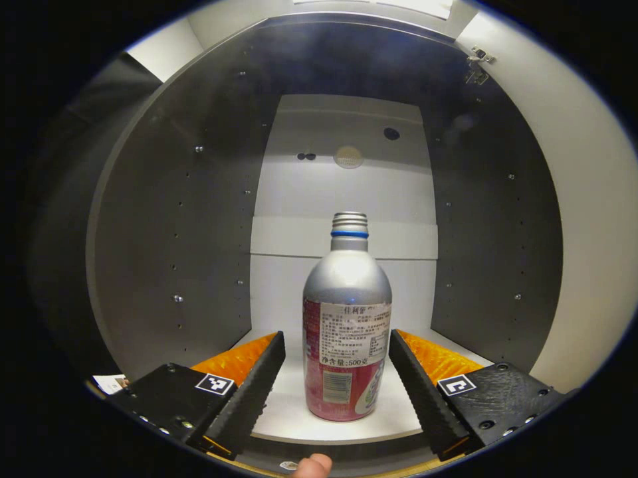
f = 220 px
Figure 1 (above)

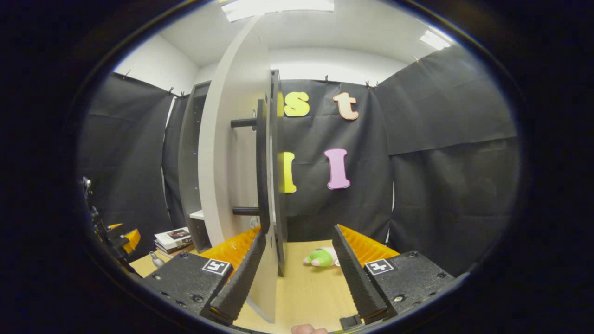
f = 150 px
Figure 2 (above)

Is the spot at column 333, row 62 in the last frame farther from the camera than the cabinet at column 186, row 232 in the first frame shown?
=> Yep
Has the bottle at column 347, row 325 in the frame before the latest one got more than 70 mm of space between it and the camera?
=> Yep
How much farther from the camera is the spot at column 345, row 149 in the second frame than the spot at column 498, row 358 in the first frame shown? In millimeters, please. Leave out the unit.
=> 714
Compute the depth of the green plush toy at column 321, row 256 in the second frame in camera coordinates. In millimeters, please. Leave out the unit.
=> 471
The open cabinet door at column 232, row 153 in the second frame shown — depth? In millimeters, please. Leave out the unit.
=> 136
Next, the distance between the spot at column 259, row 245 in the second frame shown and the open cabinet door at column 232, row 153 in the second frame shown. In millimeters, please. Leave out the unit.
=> 102
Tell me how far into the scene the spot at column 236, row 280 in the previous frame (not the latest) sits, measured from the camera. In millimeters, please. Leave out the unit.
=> 296
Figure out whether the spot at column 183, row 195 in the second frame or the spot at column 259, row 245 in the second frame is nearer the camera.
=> spot at column 259, row 245 in the second frame
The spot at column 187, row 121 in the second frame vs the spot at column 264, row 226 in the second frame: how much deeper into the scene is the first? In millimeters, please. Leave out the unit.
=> 246
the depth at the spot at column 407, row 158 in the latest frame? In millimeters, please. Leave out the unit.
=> 718
